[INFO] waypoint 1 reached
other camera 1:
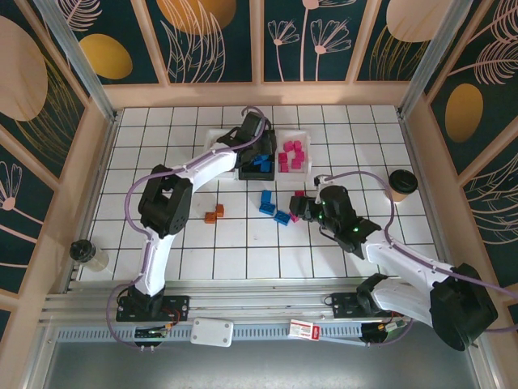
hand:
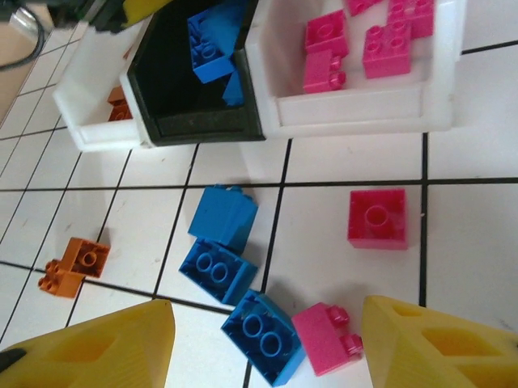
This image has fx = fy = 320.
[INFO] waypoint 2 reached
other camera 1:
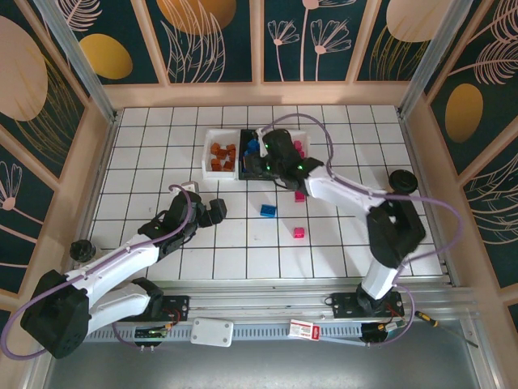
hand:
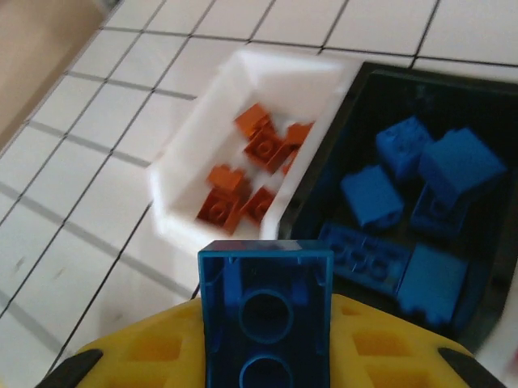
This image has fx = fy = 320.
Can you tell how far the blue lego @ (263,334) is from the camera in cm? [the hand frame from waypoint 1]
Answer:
19.2 centimeters
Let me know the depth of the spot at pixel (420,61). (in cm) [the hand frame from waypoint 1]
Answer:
23.4 centimeters
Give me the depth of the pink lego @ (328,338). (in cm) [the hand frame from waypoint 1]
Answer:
16.3 centimeters
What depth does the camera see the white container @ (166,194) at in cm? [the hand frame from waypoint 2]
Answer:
27.0 centimeters
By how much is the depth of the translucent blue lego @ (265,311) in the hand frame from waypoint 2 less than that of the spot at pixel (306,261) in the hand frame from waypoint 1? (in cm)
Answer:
14.5 centimeters
